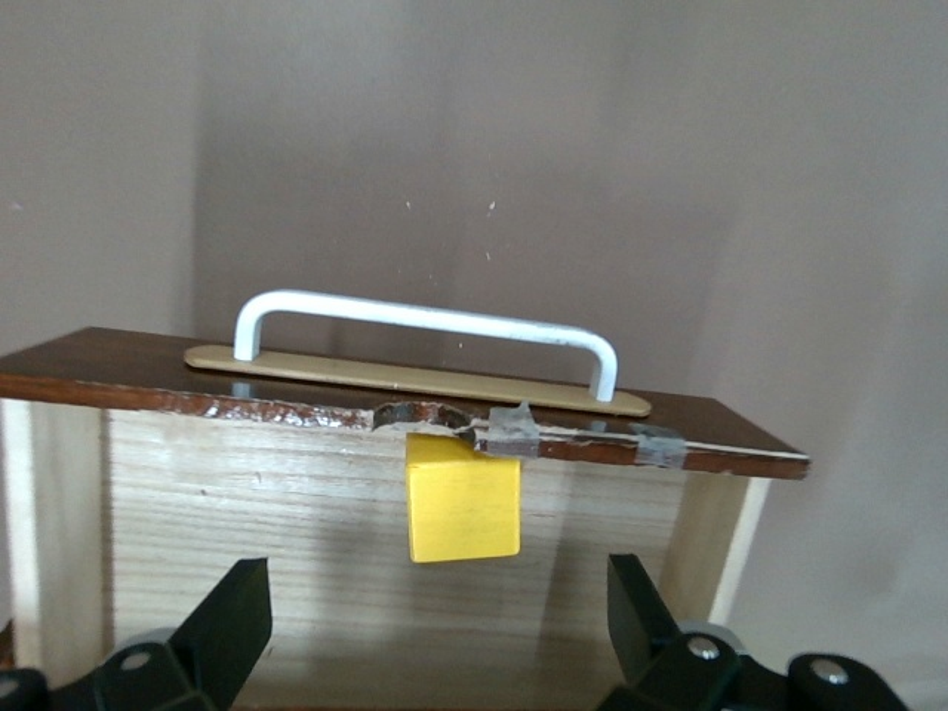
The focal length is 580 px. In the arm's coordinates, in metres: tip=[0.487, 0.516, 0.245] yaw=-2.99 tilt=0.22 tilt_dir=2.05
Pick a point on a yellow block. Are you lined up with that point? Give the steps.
Yellow block: pixel (462, 489)
Going straight down, the gripper lands at: (436, 444)
Offset right in the image ≈ 0.010 m
Offset up in the image ≈ -0.018 m
Image right, in the arm's axes = (cos(yaw), sin(yaw)) = (cos(-2.99), sin(-2.99)) = (-0.989, -0.151)
Image up, in the arm's axes = (-sin(yaw), cos(yaw)) = (0.151, -0.989)
Move = offset right × image right + offset up × image up = 0.010 × (-0.989, -0.151) + (-0.018) × (0.151, -0.989) = (-0.013, 0.016) m
Goal = tip + move = (0.487, 0.516) + (-0.013, 0.016) = (0.474, 0.532) m
Distance to move = √((-0.013)² + 0.016²) = 0.021 m
Lined up (within 0.02 m)? 0.021 ≥ 0.02, so no
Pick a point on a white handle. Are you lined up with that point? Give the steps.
White handle: pixel (298, 302)
Going straight down, the gripper lands at: (436, 444)
Offset right in the image ≈ -0.054 m
Offset up in the image ≈ 0.056 m
Image right, in the arm's axes = (cos(yaw), sin(yaw)) = (cos(-2.99), sin(-2.99)) = (-0.989, -0.151)
Image up, in the arm's axes = (-sin(yaw), cos(yaw)) = (0.151, -0.989)
Move = offset right × image right + offset up × image up = -0.054 × (-0.989, -0.151) + 0.056 × (0.151, -0.989) = (0.062, -0.047) m
Goal = tip + move = (0.487, 0.516) + (0.062, -0.047) = (0.549, 0.469) m
Distance to move = √(0.062² + (-0.047)²) = 0.078 m
Lined up (within 0.02 m)? 0.078 ≥ 0.02, so no
